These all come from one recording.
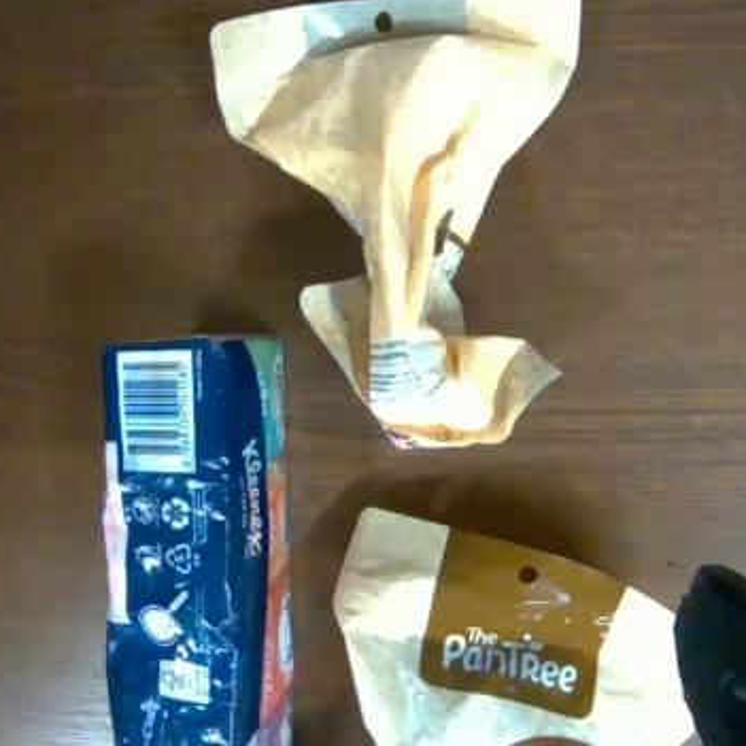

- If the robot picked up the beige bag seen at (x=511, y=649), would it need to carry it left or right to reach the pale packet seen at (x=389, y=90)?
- Left.
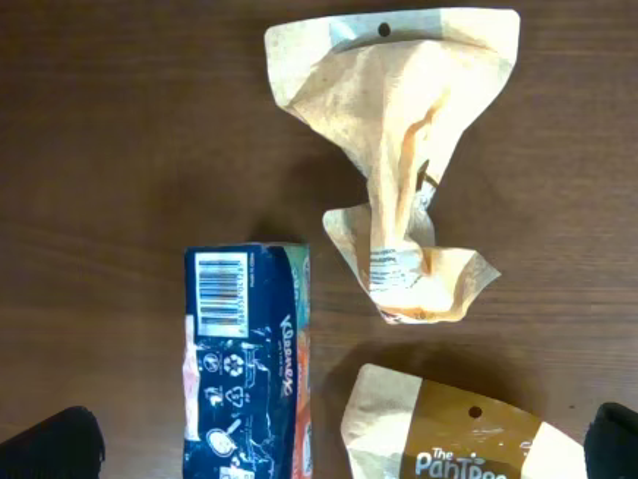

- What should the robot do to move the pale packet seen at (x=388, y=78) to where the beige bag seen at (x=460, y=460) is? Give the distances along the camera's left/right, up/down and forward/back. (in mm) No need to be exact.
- Right: 44 millimetres, down: 217 millimetres, forward: 20 millimetres.
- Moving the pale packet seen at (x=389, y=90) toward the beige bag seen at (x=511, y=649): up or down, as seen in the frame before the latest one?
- Down.
